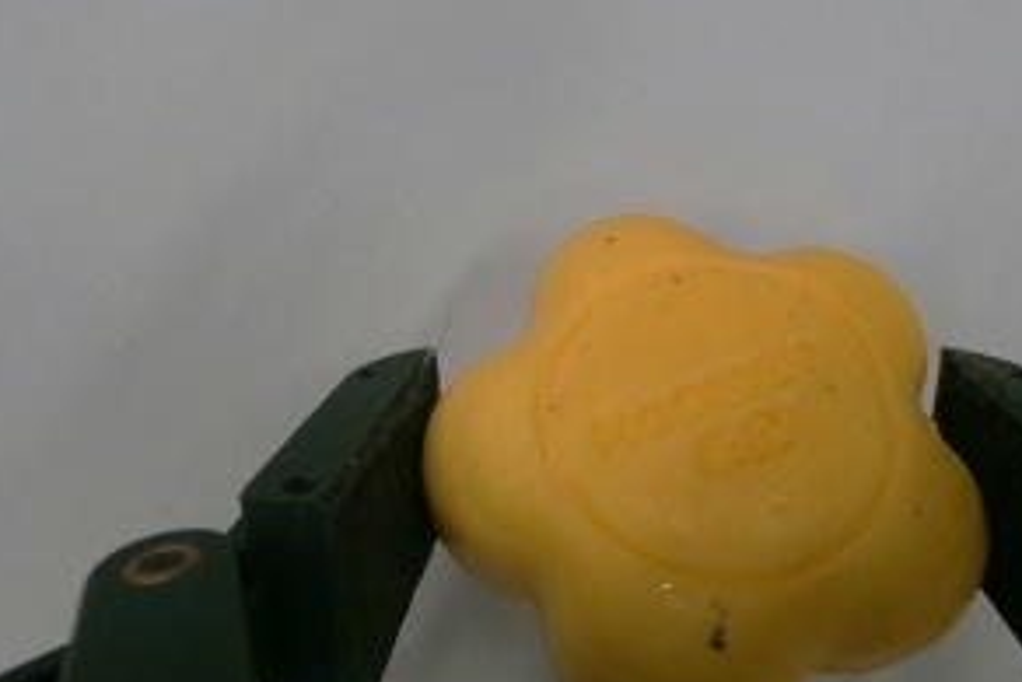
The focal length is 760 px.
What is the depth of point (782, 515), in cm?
6.8
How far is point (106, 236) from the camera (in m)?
0.129
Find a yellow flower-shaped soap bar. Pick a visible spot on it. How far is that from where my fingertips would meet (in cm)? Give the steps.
Where the fingertips would meet: at (674, 400), depth ≈ 11.2 cm
Yellow flower-shaped soap bar: at (701, 487), depth ≈ 6.9 cm
Ahead = object depth − fingertip depth = 6.9 − 11.2 = -4.3 cm
Right of the fingertips ≈ -0.2 cm
Down from the fingertips ≈ 0.5 cm
Distance = √(ahead² + right² + down²) = √((-4.3)² + (-0.2)² + 0.5²) = 4.3 cm
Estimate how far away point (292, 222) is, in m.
0.129
